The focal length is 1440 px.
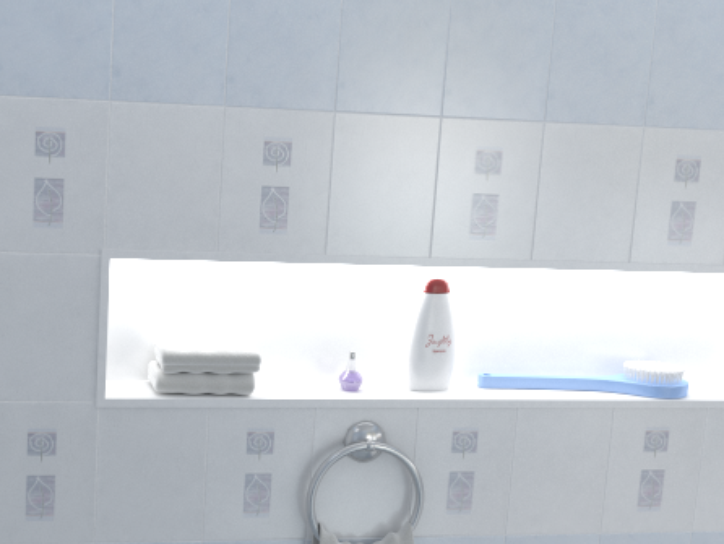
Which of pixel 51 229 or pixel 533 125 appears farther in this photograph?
pixel 533 125

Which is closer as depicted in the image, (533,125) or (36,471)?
(36,471)

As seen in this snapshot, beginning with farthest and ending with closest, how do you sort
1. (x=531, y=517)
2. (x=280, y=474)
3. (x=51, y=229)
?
(x=531, y=517)
(x=280, y=474)
(x=51, y=229)

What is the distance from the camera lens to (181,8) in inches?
123

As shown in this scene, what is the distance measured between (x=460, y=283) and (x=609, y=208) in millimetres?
401

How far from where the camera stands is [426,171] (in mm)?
3348

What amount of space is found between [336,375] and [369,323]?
0.15 m

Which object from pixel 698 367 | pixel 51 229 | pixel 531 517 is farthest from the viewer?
pixel 698 367

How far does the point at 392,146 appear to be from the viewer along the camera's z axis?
3.31 meters

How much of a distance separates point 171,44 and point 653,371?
4.73 feet

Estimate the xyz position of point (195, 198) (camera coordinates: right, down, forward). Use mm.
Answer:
(-369, -162, 3190)

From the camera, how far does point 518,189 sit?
11.2 ft

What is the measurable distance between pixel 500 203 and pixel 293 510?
87 cm

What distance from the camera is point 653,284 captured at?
3.79 metres

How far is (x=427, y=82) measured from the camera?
3.32m

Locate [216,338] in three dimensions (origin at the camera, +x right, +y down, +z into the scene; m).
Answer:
(-0.35, 0.16, 3.45)

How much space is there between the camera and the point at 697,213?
141 inches

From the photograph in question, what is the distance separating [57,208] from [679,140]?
1482mm

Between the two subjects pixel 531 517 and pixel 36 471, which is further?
pixel 531 517

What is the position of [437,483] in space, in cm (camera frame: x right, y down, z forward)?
(18, 51, 347)

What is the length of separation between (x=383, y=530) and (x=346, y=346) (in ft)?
1.50

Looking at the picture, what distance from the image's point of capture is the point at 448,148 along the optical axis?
336cm

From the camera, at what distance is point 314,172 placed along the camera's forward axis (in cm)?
327
